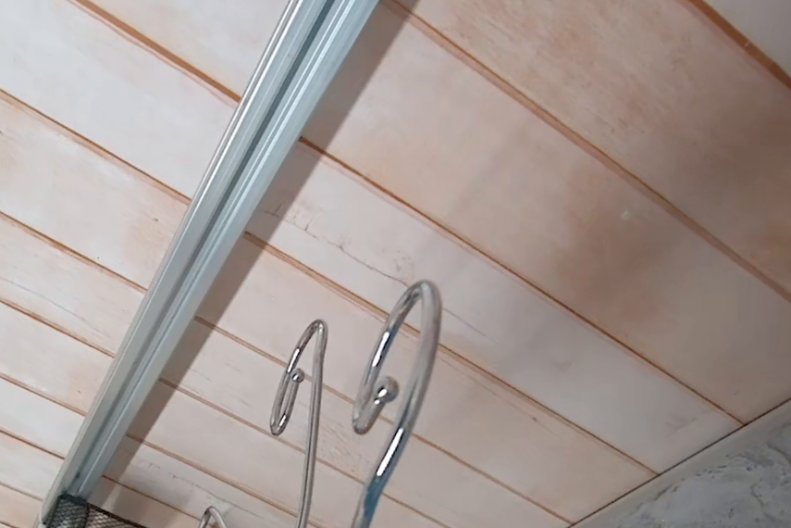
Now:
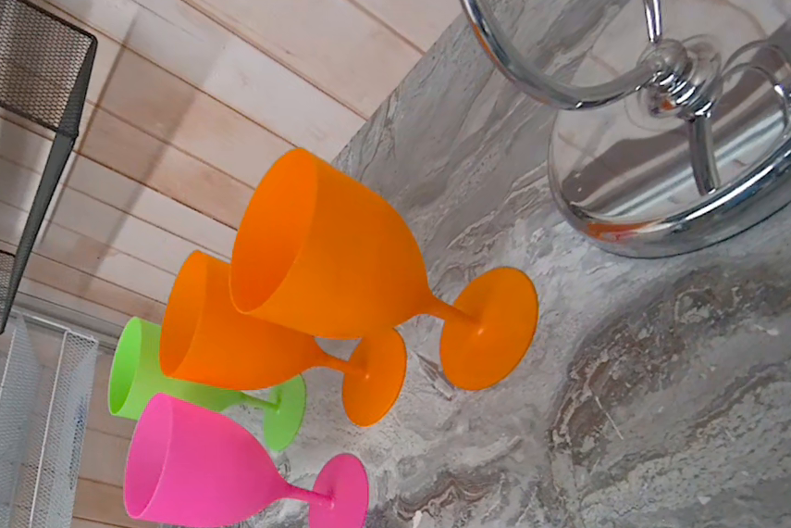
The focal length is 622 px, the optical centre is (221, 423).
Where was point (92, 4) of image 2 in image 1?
[189, 500]
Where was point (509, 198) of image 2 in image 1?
out of view
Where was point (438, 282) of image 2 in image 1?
out of view
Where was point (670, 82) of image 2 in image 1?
out of view
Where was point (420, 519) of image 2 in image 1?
out of view
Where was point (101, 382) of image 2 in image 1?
out of view
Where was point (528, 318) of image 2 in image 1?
out of view
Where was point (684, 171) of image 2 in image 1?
out of view
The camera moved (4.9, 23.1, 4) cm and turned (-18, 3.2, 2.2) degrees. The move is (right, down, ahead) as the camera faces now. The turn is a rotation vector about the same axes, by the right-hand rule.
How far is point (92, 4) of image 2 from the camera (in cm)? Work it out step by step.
Same point in image 1: (189, 500)
Lens distortion: small, but non-square pixels can throw off triangulation
Depth by eye ≈ 55.2 cm
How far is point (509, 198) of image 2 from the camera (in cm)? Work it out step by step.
Same point in image 1: out of view, so can't triangulate
Depth by eye ≈ 40.7 cm
